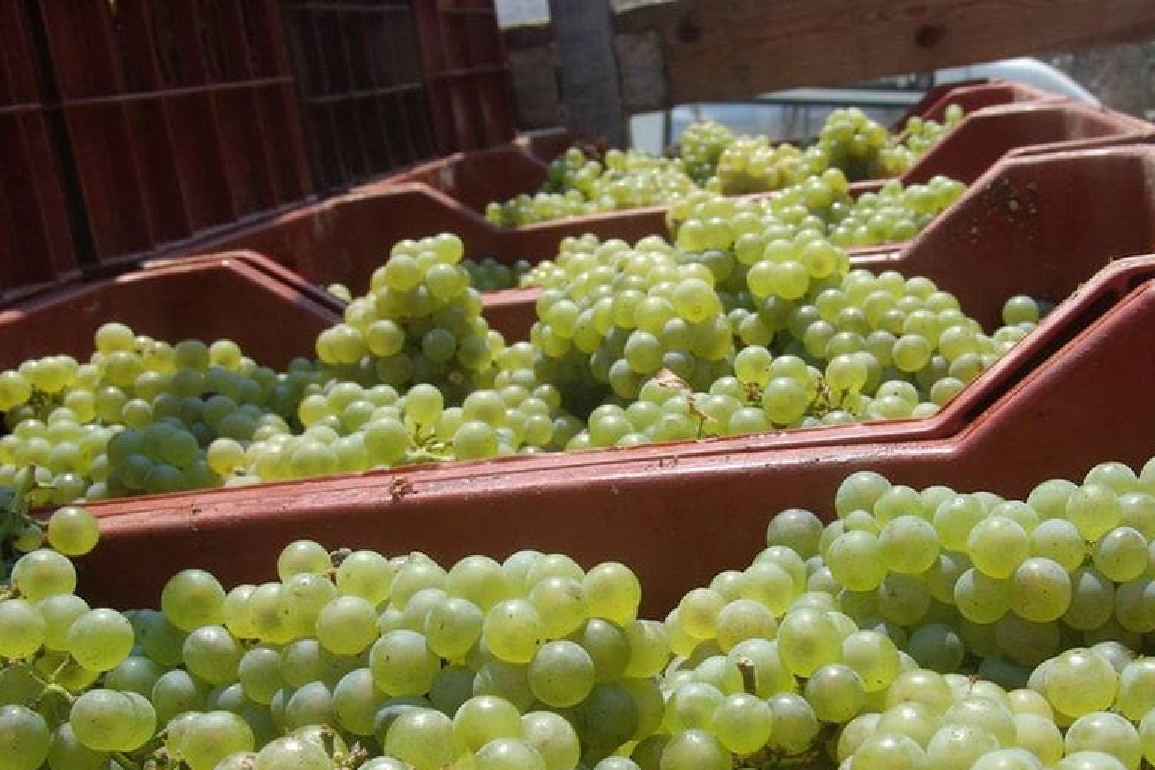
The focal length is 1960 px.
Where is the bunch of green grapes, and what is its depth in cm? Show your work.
Pixel: (596, 186)
Endpoints: (485, 209), (683, 170)
Apparent span = sqrt((683 - 485)^2 + (209 - 170)^2) = 202 px
Physical span: about 12.2 cm
Depth = focal length * physical span / apparent span = 1960 * 12.2 / 202 = 118.4 cm
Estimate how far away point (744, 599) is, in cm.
59.4
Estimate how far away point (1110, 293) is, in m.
0.64
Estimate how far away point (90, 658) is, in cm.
58.0
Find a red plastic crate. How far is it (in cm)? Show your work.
Pixel: (641, 221)
Endpoints: (389, 179), (1151, 125)
Apparent span = sqrt((1151 - 389)^2 + (179 - 125)^2) = 764 px
Physical span: about 40.7 cm
Depth = focal length * physical span / apparent span = 1960 * 40.7 / 764 = 104.4 cm
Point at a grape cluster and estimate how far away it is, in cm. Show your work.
Pixel: (752, 332)
Endpoints: (536, 327), (1017, 341)
Apparent span = sqrt((1017 - 536)^2 + (341 - 327)^2) = 481 px
Physical span: about 18.3 cm
Depth = focal length * physical span / apparent span = 1960 * 18.3 / 481 = 74.6 cm
